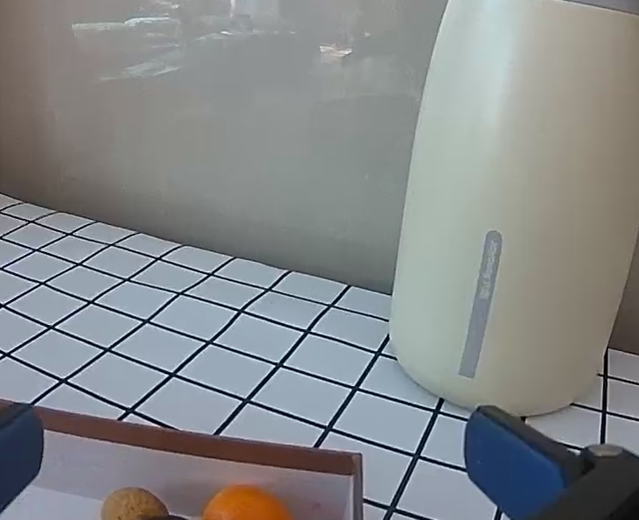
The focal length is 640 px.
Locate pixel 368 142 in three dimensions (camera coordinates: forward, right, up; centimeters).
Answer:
(47.1, 3.6, 8.6)

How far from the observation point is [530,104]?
0.29 m

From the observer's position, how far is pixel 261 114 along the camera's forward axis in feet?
1.64

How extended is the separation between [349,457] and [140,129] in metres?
0.40

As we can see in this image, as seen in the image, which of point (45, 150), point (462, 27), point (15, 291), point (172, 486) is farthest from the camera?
point (45, 150)

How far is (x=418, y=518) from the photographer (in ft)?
0.90

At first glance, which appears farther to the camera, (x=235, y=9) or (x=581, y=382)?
(x=235, y=9)

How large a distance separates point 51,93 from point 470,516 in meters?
0.52

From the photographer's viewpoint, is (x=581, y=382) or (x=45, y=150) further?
(x=45, y=150)

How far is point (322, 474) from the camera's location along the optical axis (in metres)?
0.24

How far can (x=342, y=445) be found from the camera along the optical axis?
31.7 cm

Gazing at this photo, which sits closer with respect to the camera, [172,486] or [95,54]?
[172,486]

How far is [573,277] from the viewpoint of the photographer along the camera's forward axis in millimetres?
309

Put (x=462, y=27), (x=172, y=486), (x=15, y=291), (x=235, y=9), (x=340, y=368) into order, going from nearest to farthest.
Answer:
(x=172, y=486) → (x=462, y=27) → (x=340, y=368) → (x=15, y=291) → (x=235, y=9)

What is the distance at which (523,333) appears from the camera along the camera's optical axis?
318 mm

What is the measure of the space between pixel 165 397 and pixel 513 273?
191 mm

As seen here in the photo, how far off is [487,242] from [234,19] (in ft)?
0.94

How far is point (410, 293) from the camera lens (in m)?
0.36

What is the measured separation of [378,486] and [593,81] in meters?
0.21

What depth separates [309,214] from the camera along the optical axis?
51.0 centimetres

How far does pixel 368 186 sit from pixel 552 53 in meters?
0.22

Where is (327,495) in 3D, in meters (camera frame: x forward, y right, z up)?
(0.240, 0.004, -0.090)

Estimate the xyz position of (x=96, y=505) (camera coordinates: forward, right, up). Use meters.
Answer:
(0.252, -0.093, -0.105)
